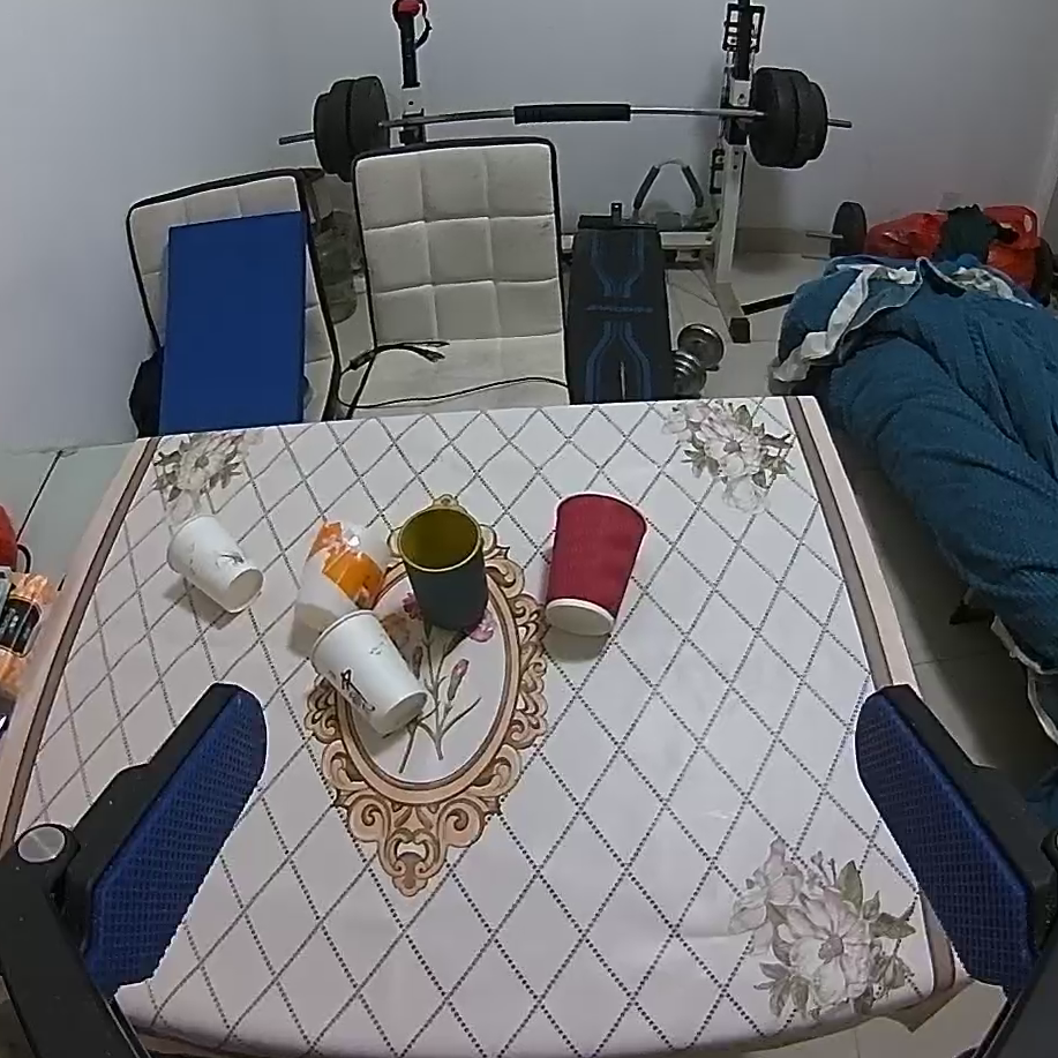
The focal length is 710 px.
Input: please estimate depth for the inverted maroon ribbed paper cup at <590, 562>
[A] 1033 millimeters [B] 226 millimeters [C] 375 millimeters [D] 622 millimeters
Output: D
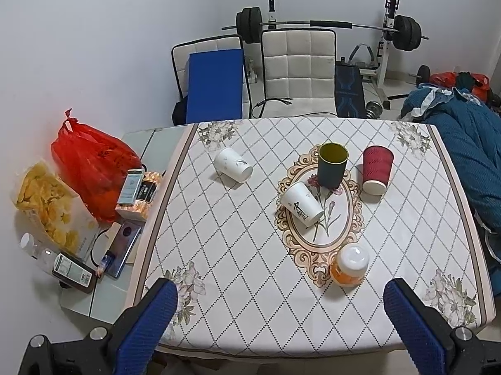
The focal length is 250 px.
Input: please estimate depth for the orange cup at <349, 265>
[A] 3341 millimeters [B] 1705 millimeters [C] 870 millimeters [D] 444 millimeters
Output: D
